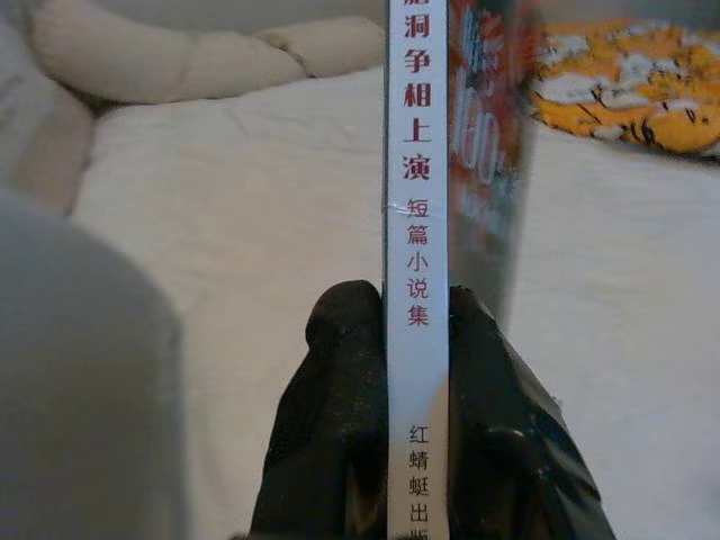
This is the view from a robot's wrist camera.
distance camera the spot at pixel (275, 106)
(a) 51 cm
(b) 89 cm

(b)

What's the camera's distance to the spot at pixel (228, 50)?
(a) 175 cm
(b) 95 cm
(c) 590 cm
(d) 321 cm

(b)

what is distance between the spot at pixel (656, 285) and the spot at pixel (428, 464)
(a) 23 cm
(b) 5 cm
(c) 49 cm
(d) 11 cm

(c)

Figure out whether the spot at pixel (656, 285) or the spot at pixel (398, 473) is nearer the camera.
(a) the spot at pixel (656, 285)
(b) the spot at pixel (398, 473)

(b)

